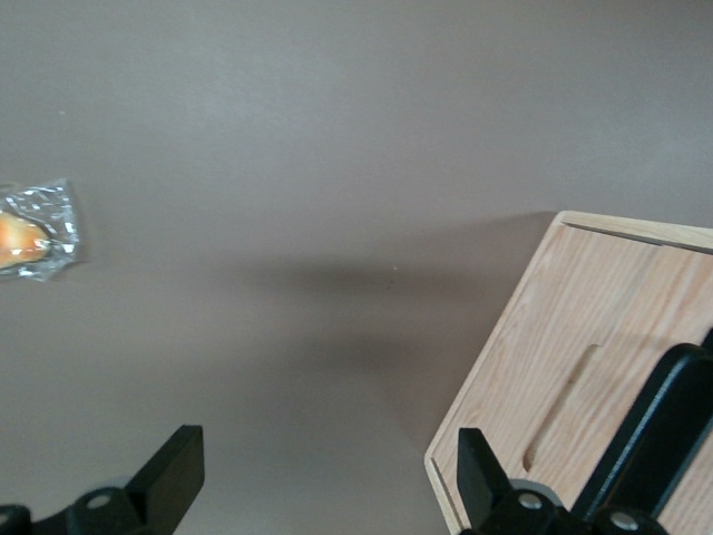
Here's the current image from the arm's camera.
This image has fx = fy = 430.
the box at (x=591, y=378) lateral side vs the fingertips: right
approach-axis distance from the fingertips to the box at (x=591, y=378): 167 mm
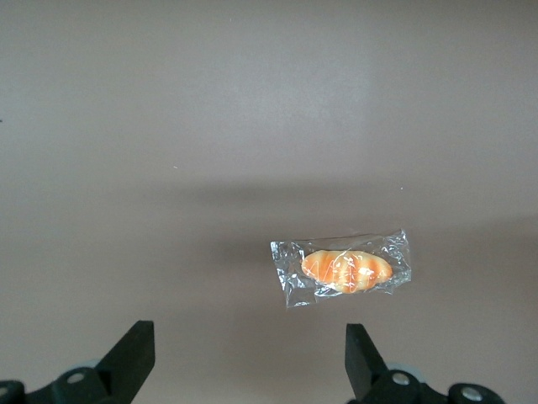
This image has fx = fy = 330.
the roll lateral side vs the fingertips: right
approach-axis distance from the fingertips to the roll: 296 mm
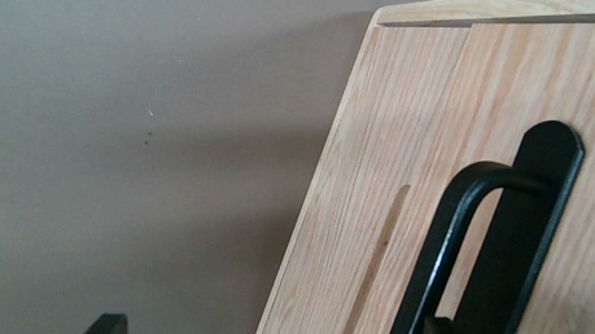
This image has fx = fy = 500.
the handle at (x=462, y=300) lateral side vs the fingertips: right
approach-axis distance from the fingertips to the handle at (x=462, y=300): 29 mm
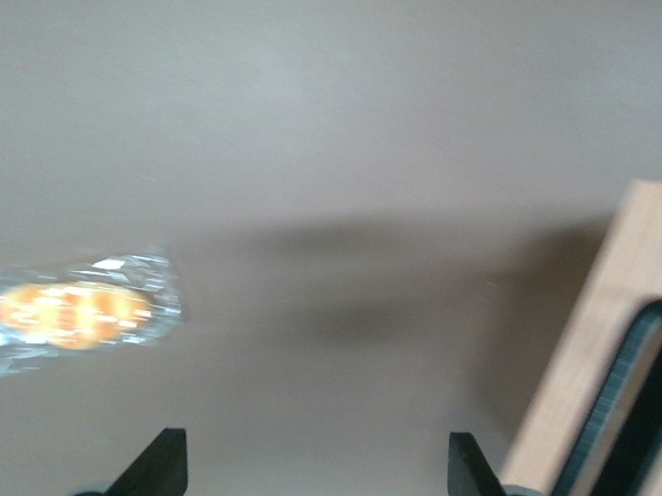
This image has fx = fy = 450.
the pastry at (x=75, y=314) lateral side vs the fingertips: left
approach-axis distance from the fingertips to the pastry at (x=75, y=314): 236 mm
